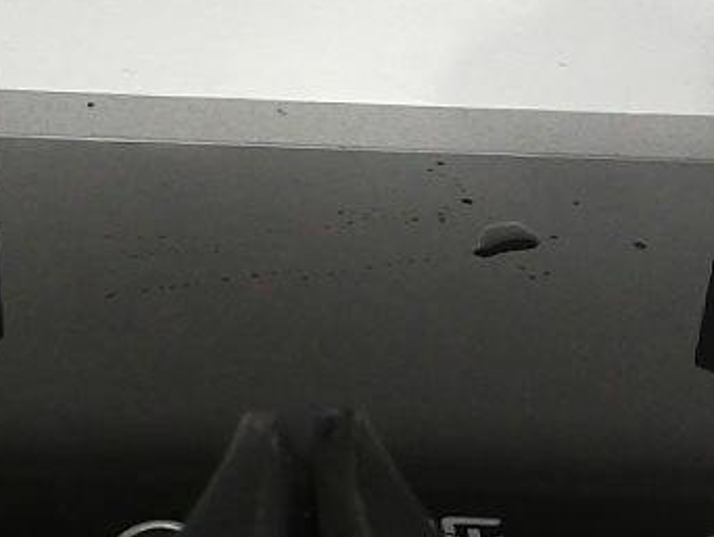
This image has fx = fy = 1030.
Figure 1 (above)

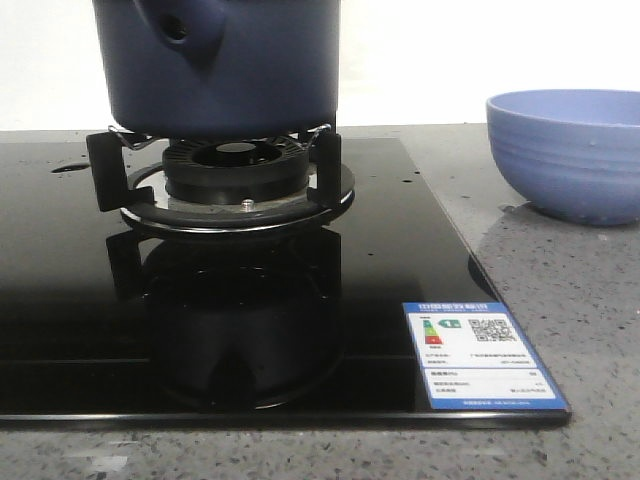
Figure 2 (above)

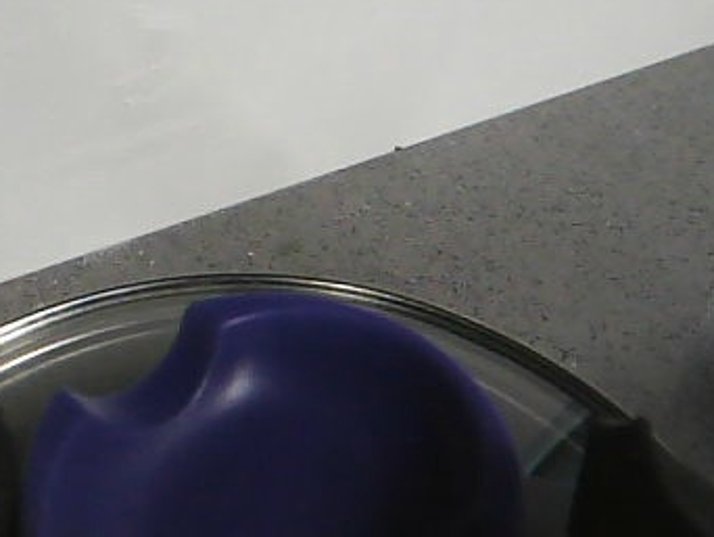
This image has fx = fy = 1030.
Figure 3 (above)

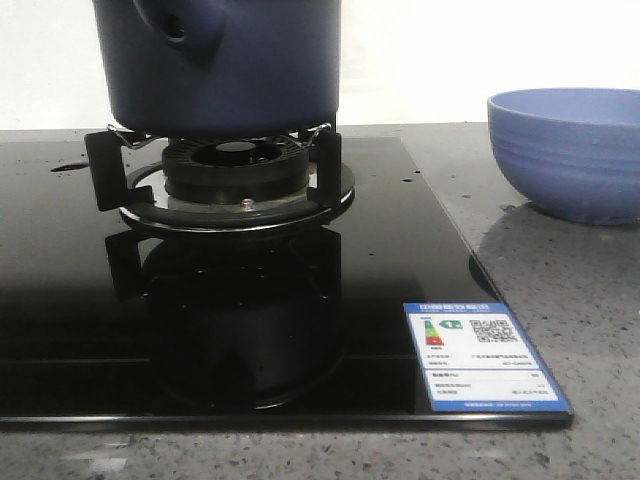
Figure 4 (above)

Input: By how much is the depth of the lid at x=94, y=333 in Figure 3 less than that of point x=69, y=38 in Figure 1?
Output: 0.339m
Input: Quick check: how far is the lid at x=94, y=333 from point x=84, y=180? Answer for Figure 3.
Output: ~0.225m
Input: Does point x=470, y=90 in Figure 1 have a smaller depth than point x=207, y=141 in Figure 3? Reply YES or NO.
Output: NO
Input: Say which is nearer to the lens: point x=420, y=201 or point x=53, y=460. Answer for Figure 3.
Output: point x=53, y=460
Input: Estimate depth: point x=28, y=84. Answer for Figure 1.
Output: ~0.554m
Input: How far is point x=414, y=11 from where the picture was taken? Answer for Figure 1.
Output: ~0.548m
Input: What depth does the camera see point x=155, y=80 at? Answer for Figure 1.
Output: ~0.557m
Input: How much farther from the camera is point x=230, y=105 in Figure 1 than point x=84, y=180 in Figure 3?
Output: 0.136m
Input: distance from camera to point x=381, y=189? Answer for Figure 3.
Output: ~0.488m
